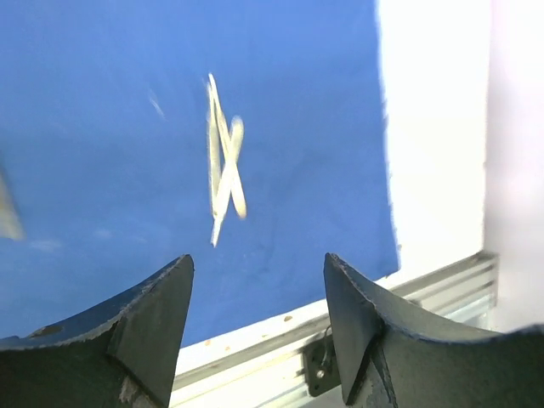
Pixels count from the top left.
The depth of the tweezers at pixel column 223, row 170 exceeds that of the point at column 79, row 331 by 27.7 cm.
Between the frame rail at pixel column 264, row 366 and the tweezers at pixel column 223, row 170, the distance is 24.0 cm.
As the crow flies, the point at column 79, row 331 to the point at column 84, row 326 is 0.4 cm.
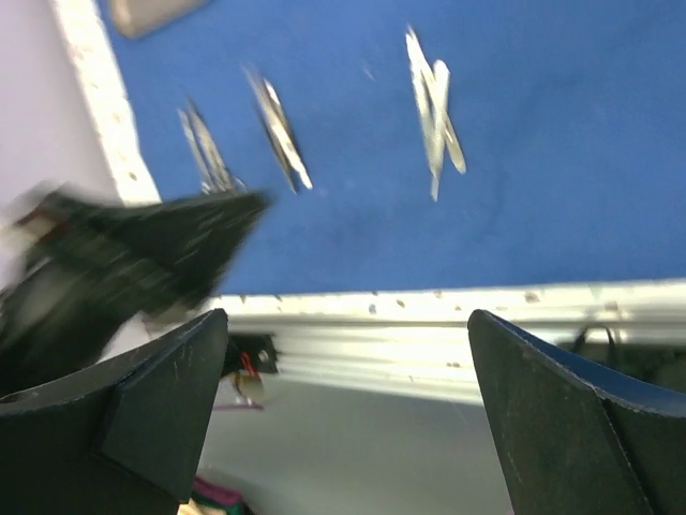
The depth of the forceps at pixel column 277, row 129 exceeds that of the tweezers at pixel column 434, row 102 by 11.6 cm.
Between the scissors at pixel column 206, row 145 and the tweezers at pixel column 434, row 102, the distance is 36.0 cm.
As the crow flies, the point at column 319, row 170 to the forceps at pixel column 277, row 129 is 7.5 cm.
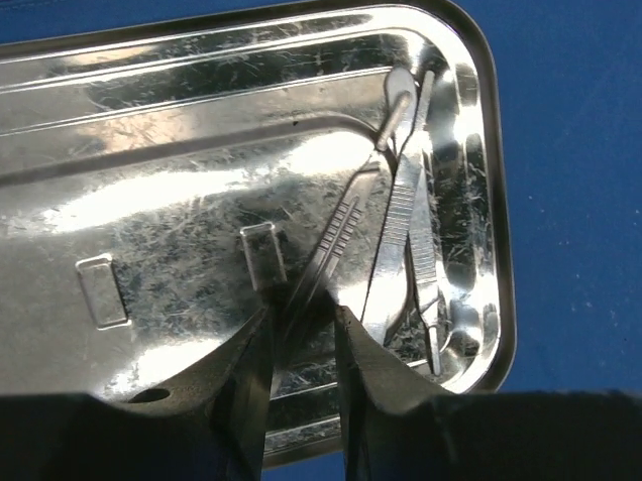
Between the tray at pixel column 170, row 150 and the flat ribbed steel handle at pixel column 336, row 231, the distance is 6.7 cm.
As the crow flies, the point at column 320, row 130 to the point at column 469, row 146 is 5.8 cm.
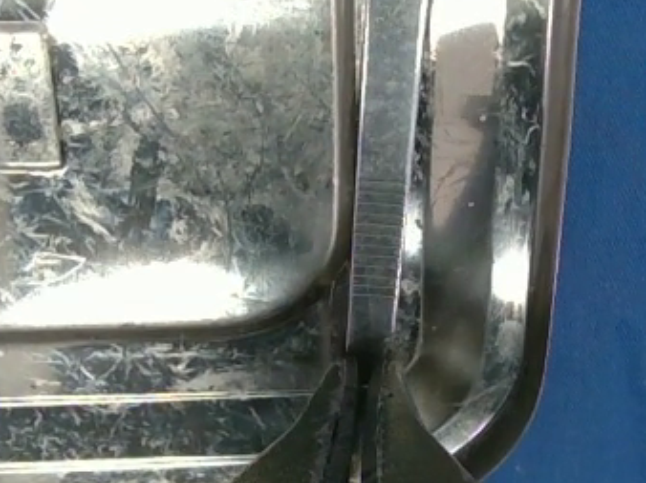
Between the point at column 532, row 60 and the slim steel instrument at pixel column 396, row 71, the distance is 3.1 cm.
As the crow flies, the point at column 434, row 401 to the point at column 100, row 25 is 9.2 cm.
